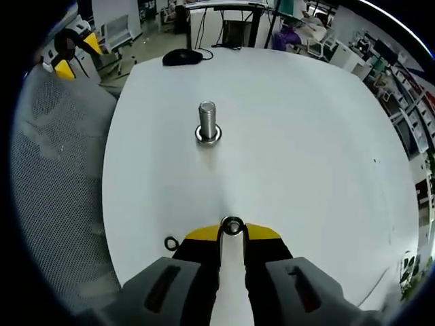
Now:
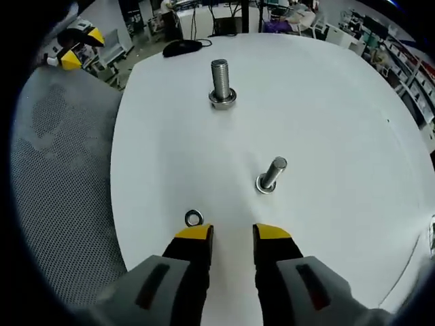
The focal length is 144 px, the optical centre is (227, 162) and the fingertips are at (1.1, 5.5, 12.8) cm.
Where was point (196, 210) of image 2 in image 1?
[173, 237]
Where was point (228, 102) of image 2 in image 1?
[212, 141]
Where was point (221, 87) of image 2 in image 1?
[208, 129]
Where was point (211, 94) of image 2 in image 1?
[197, 131]
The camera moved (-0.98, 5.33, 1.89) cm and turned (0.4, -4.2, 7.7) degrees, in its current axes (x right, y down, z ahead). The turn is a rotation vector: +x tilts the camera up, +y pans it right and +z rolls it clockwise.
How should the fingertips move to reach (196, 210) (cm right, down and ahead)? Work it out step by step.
Match in image 1: (173, 237)
Lens distortion: too large to triangulate
Depth ~ 13.5 cm
Right of the camera ~ -3.1 cm
Down from the camera ~ 4.8 cm
Offset = (right, down, depth) - fingertips = (-3.1, 4.8, 13.5) - (1.1, 5.5, 12.8) = (-4.2, -0.7, 0.7) cm
Is that point where the fingertips would close? maybe
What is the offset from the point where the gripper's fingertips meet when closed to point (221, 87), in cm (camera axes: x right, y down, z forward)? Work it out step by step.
Match in image 1: (208, 129)
Lens distortion: too large to triangulate
Depth ~ 15.9 cm
Right of the camera ~ -0.7 cm
Down from the camera ~ -9.1 cm
Offset = (right, down, depth) - fingertips = (-0.7, -9.1, 15.9) - (1.1, 5.5, 12.8) = (-1.8, -14.6, 3.1) cm
Is that point where the fingertips would close? no
